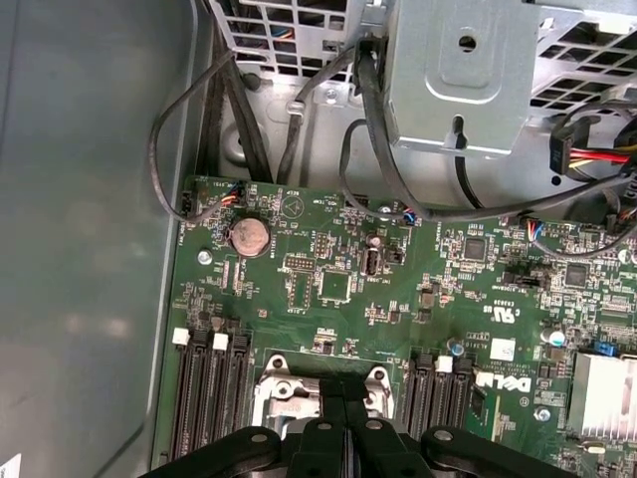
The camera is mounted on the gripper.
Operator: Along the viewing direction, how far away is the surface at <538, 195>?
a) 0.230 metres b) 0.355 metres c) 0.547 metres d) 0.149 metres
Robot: a) 0.230 metres
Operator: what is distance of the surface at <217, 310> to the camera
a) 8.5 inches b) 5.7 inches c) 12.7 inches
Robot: a) 8.5 inches
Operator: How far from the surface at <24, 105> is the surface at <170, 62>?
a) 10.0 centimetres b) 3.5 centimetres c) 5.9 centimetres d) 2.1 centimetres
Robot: a) 10.0 centimetres
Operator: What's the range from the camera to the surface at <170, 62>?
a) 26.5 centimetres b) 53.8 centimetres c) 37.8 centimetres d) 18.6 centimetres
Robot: d) 18.6 centimetres
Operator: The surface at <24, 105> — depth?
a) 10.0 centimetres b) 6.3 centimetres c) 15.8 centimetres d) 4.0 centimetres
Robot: a) 10.0 centimetres
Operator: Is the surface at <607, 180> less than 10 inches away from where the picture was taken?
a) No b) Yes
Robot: b) Yes
